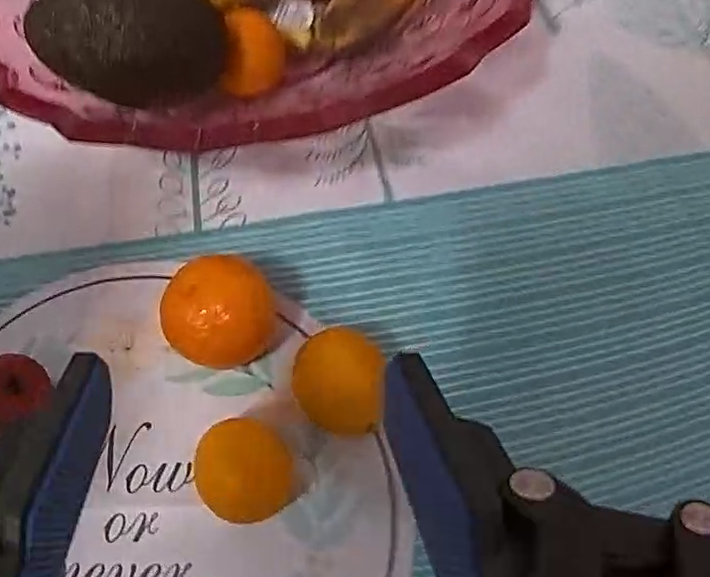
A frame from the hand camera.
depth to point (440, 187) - 25.0 cm
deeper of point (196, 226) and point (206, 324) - point (196, 226)
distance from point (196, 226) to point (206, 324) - 6.5 cm
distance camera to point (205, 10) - 21.0 cm
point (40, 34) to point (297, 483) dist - 19.0 cm
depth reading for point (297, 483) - 20.1 cm
